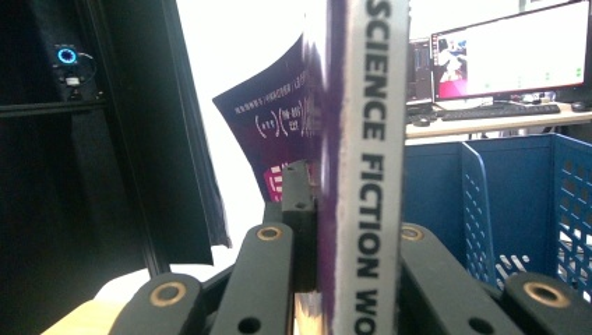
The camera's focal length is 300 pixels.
(1) Could you estimate how far pixel (85, 205) is from the camera? Report lengths in m.
Solution: Approximately 1.3 m.
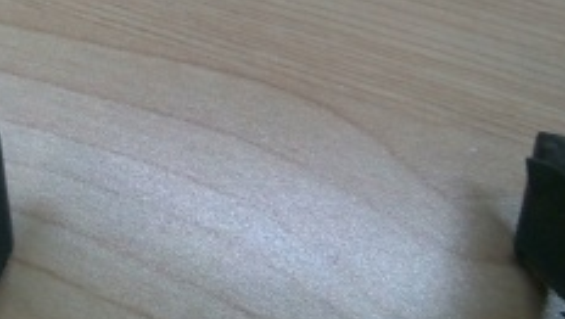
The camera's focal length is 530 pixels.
(2) Could you estimate how far pixel (349, 171) is from the camera? Report lengths in m.
Solution: Approximately 0.1 m.
